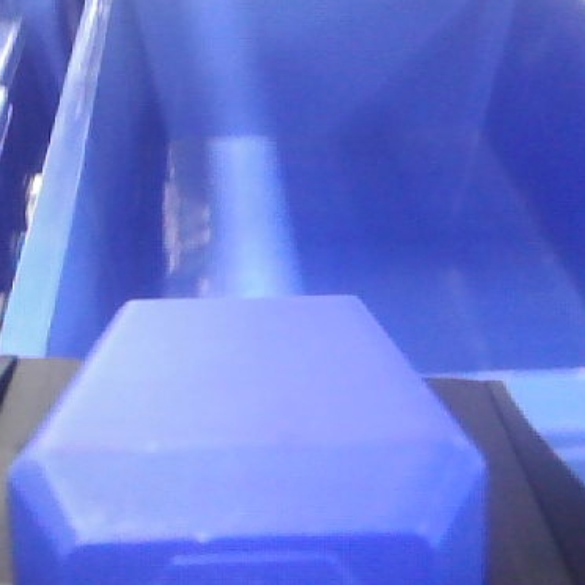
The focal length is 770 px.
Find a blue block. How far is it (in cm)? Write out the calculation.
Location: (246, 474)
Opposite edges: (11, 481), (483, 481)
Size in the image = 483 - 11 = 472 px
Actual size: about 4.0 cm
Depth = focal length * actual size / size in the image = 770 * 4.0 / 472 = 6.5 cm
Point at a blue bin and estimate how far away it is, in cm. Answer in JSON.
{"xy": [431, 128], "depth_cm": 70.1}
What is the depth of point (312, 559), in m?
0.061
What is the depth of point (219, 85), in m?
0.665
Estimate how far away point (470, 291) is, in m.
0.543
